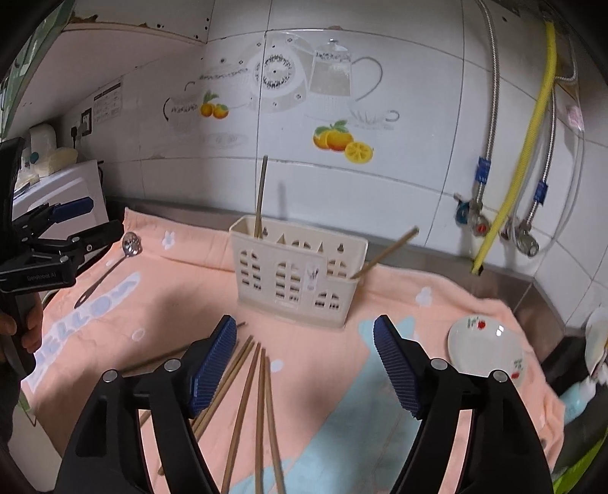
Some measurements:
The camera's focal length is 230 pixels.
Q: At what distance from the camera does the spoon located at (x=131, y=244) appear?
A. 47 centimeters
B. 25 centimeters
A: A
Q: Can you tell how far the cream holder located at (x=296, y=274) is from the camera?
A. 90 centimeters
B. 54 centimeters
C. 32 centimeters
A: C
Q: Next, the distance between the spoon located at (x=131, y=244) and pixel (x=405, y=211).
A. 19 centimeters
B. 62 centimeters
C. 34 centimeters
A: B
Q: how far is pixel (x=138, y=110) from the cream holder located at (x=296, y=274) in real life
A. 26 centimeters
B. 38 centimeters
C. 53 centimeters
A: C
